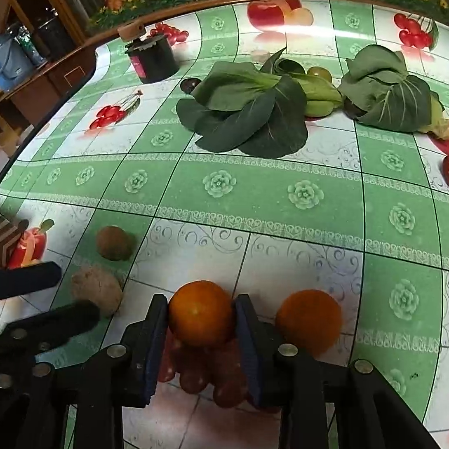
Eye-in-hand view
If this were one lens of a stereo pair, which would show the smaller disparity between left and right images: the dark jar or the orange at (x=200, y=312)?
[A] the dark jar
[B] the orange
A
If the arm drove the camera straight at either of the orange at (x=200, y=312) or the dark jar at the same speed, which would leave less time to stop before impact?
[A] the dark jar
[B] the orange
B
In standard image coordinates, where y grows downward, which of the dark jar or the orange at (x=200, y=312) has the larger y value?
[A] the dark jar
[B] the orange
B
